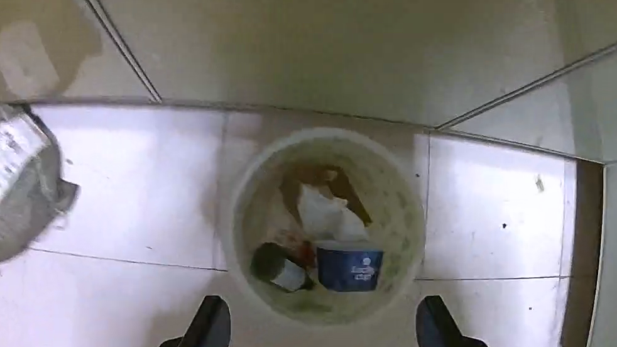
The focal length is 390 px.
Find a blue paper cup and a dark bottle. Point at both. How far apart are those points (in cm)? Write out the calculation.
Blue paper cup: at (345, 266), depth ≈ 38.2 cm
Dark bottle: at (272, 263), depth ≈ 39.5 cm
Offset across the image ≈ 7.5 cm
Depth offset = 39.5 − 38.2 = 1.3 cm
Total distance = √(offset across the image² + depth offset²) = √(7.5² + 1.3²) = 7.6 cm
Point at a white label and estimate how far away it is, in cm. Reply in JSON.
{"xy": [0, 158], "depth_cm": 37.4}
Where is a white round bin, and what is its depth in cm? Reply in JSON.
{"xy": [384, 189], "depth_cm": 38.8}
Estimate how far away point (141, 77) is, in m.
0.344
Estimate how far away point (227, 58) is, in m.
0.302
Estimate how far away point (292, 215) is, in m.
0.428
